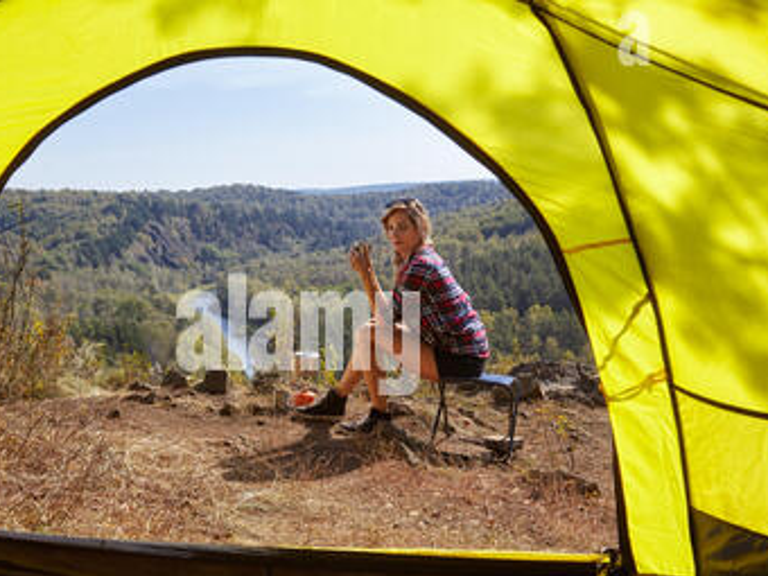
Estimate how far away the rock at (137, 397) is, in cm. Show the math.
Endpoints: (124, 396), (155, 400)
Actual size ≈ 22.0 cm
Apparent size = √((155 - 124)² + (400 - 396)²) = 31 px
Focal length ≈ 770 px
Depth = focal length × actual size / apparent size = 770 × 22.0 / 31 = 546.5 cm
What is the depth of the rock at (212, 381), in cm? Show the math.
Endpoints: (195, 385), (228, 385)
Actual size ≈ 24.1 cm
Apparent size = 228 - 195 = 33 px
Depth = focal length × actual size / apparent size = 770 × 24.1 / 33 = 562.3 cm
